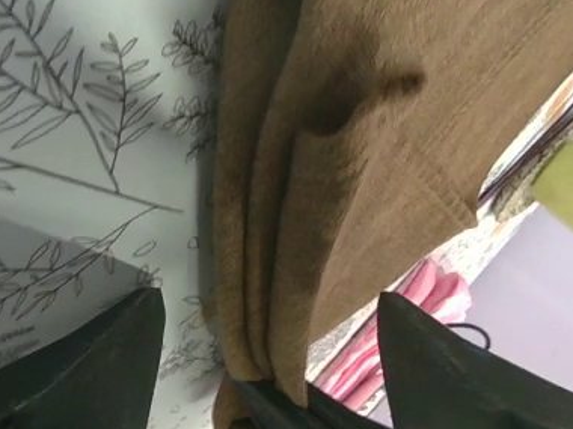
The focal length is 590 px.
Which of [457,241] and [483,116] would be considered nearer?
[483,116]

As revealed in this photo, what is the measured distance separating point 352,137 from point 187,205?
0.138ft

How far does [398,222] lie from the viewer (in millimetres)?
259

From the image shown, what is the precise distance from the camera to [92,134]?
9.9 cm

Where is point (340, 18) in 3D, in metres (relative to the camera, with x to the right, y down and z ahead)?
(0.009, -0.033, 0.102)

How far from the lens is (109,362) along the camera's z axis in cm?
10.0

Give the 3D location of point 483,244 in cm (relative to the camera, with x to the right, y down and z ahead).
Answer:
(21.8, 3.4, 66.1)

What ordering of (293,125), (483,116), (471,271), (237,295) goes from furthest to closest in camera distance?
1. (471,271)
2. (483,116)
3. (237,295)
4. (293,125)

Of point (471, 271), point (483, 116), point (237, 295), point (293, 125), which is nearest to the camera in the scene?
point (293, 125)

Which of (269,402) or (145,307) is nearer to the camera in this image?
(145,307)

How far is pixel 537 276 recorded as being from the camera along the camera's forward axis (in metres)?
0.897

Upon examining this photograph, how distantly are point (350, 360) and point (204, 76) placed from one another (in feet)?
1.115

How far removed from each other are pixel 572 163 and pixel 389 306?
1.537 ft

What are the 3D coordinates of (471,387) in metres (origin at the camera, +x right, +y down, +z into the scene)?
(0.026, 0.025, 0.084)

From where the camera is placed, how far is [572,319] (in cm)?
87.0

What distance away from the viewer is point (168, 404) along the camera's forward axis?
214mm

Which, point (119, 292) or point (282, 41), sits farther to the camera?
point (119, 292)

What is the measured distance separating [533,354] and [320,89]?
0.870 metres

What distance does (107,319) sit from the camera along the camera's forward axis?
11.5 cm

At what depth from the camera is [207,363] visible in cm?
21.8

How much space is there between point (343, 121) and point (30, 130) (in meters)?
0.060

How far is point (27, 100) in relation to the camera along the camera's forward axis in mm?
84

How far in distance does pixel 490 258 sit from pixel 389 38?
788 mm
